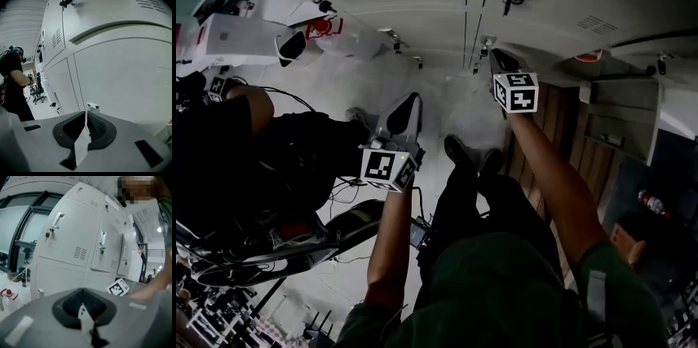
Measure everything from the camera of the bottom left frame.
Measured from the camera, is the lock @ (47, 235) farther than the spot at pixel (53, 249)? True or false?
False

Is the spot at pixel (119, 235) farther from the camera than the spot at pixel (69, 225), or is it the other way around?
The spot at pixel (119, 235)

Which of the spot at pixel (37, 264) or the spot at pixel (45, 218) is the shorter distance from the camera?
The spot at pixel (37, 264)

